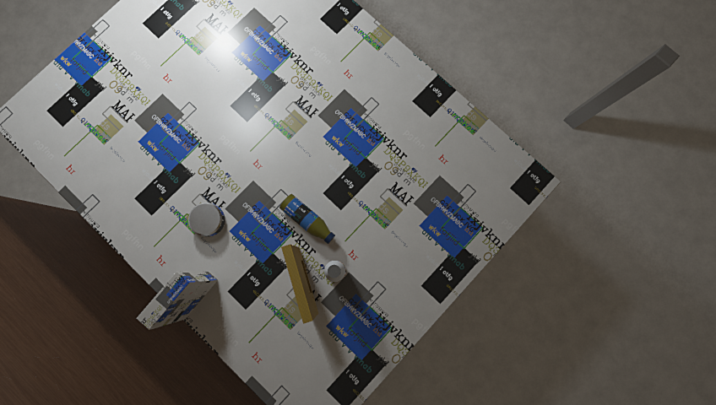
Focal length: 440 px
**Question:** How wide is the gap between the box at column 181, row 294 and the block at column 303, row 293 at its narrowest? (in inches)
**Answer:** 7.8 in

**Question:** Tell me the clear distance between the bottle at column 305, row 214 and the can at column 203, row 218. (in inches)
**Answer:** 5.7 in

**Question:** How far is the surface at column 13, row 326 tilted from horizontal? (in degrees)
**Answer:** 90°

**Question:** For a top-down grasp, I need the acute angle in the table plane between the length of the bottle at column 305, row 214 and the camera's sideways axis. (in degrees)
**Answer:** 40°

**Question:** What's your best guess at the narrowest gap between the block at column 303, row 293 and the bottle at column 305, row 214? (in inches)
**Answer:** 1.7 in

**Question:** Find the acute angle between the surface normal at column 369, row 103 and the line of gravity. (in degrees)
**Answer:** 0°

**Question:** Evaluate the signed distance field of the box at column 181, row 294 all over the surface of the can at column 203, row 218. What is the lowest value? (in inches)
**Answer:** 3.4 in

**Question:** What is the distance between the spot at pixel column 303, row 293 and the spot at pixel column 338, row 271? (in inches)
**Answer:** 3.7 in

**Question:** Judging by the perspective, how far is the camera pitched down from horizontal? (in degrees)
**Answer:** 82°

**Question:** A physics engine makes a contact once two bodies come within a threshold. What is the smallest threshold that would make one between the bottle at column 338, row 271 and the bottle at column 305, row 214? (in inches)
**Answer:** 1.8 in

